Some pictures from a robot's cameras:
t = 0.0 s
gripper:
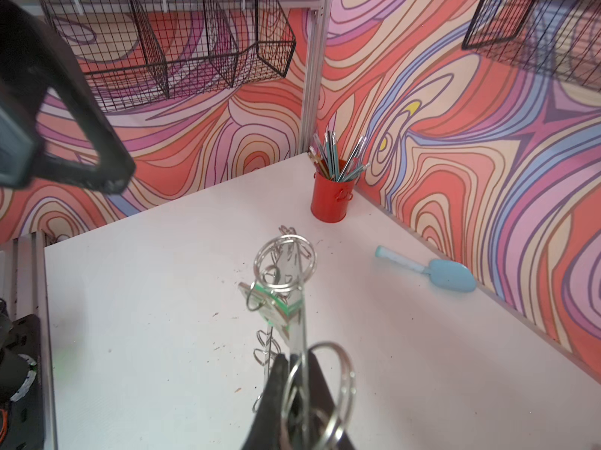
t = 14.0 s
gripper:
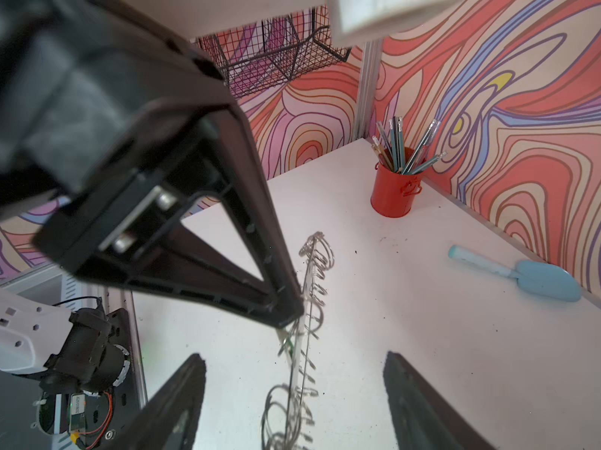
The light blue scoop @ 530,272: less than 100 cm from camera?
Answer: Yes
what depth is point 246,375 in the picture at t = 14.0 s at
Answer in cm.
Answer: Approx. 40 cm
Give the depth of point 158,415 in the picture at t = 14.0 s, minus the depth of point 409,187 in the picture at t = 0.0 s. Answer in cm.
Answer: -57 cm
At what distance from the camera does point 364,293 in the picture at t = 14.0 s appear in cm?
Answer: Approx. 47 cm
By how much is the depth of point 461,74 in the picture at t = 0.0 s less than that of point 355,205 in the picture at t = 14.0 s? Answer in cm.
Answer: 14 cm
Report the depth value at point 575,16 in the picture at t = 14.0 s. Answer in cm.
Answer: Approx. 38 cm
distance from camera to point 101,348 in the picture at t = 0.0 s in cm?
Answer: Approx. 39 cm
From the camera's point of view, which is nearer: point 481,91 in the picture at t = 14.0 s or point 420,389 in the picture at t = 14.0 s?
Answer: Point 420,389 in the picture at t = 14.0 s
